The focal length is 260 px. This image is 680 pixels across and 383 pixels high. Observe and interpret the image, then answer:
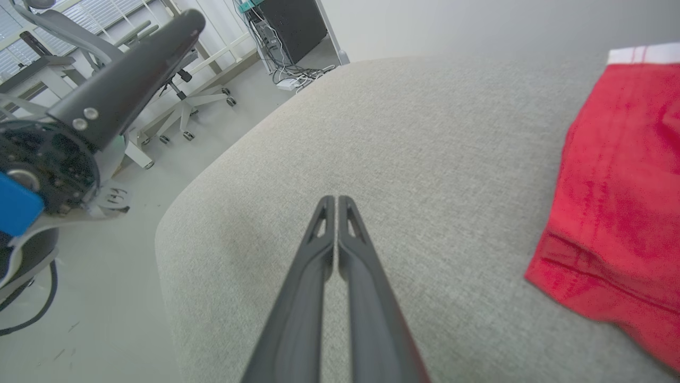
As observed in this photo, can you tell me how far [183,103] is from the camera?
6.873 feet

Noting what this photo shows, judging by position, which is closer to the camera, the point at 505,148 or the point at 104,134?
the point at 104,134

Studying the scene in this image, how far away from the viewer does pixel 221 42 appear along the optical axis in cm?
268.8

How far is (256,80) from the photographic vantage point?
90.03 inches

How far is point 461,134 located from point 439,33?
1.852 feet

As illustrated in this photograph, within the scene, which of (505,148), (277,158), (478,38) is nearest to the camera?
(505,148)

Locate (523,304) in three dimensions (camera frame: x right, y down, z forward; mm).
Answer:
(91, 57, 124)

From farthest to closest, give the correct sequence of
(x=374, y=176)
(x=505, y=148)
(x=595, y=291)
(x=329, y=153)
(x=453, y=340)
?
1. (x=329, y=153)
2. (x=374, y=176)
3. (x=505, y=148)
4. (x=453, y=340)
5. (x=595, y=291)

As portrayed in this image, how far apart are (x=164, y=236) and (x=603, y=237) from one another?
0.433 meters

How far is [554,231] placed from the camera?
11.3cm

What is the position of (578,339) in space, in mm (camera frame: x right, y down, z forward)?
(105, 65, 107)

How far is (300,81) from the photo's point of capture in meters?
1.687

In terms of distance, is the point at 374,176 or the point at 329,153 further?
the point at 329,153

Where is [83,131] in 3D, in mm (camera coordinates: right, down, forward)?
(-107, -24, 104)

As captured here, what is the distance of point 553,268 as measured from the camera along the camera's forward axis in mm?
118

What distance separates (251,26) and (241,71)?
3.220ft

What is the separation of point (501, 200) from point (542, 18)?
20.65 inches

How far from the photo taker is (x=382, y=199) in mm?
209

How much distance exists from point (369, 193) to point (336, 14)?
0.881 m

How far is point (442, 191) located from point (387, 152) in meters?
0.073

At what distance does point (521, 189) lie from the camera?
0.164 metres

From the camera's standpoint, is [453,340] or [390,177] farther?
[390,177]

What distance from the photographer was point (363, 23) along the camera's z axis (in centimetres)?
80.8
